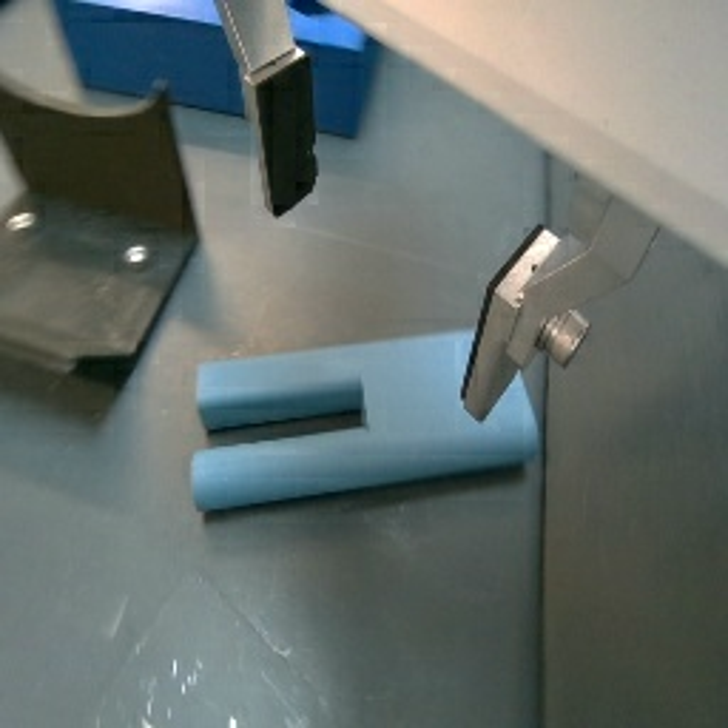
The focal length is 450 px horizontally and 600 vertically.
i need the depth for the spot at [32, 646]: 6.6 in.
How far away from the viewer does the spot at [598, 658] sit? 5.9 in.
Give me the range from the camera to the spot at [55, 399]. 8.6 in.
